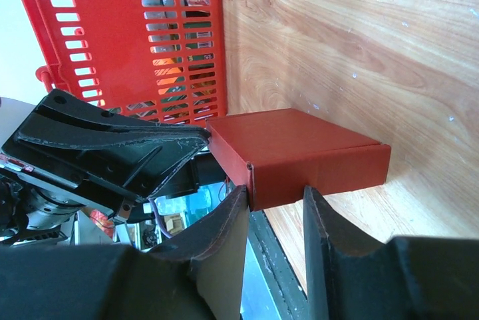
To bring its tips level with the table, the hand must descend 71 millimeters.
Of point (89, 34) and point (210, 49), point (210, 49) is lower.
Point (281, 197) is 64 millimeters above the table.
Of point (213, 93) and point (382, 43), point (382, 43) is lower.
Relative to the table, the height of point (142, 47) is 122 millimeters.
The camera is 114 millimeters above the table.
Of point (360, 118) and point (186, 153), point (360, 118) is lower.
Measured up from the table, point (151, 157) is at 126 millimeters.
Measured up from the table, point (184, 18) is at 60 millimeters.
